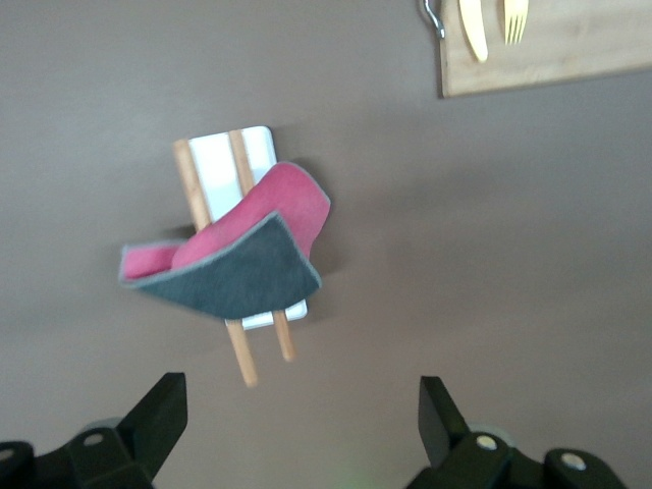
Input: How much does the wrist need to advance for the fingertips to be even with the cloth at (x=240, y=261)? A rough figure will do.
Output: 0.20m.
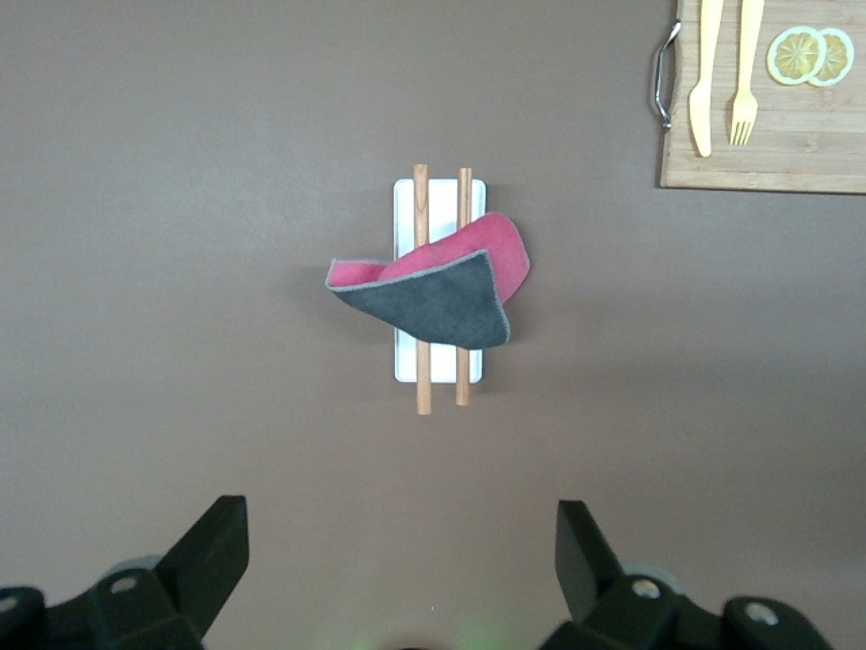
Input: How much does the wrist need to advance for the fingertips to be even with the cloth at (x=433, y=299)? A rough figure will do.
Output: 0.34m.
